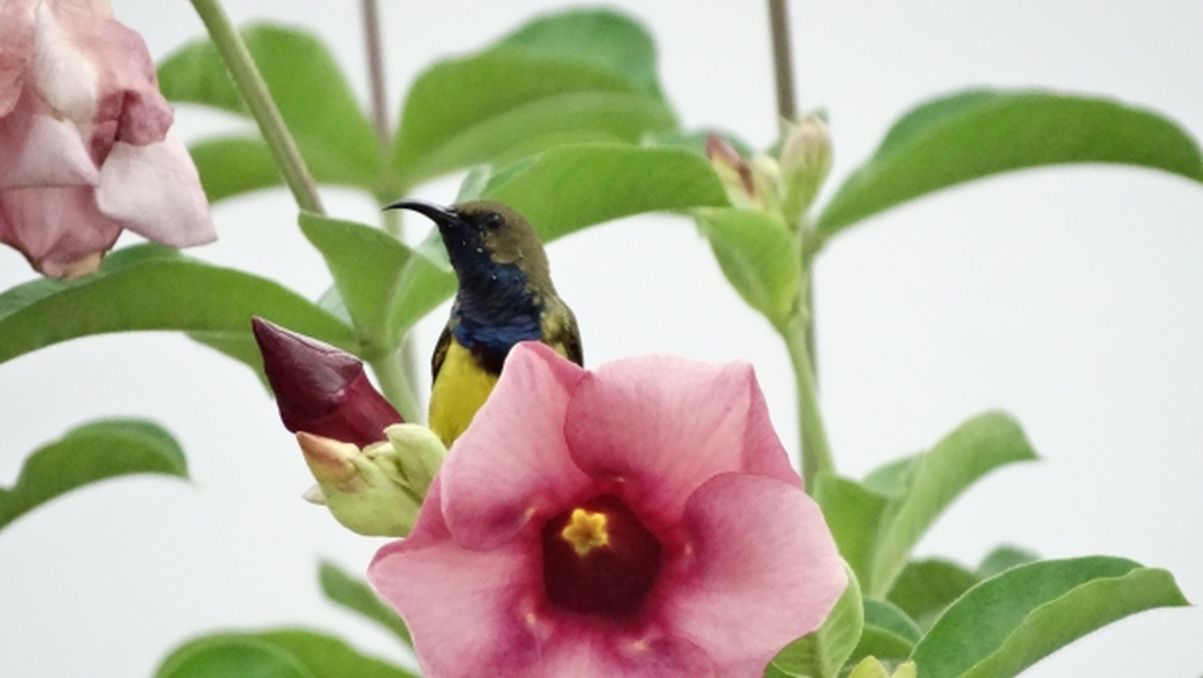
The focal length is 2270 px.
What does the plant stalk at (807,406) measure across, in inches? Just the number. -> 0.2
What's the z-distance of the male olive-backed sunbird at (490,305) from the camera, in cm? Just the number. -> 54.2
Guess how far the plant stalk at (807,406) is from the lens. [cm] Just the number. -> 60.0
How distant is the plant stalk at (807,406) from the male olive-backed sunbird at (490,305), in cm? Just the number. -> 10.3
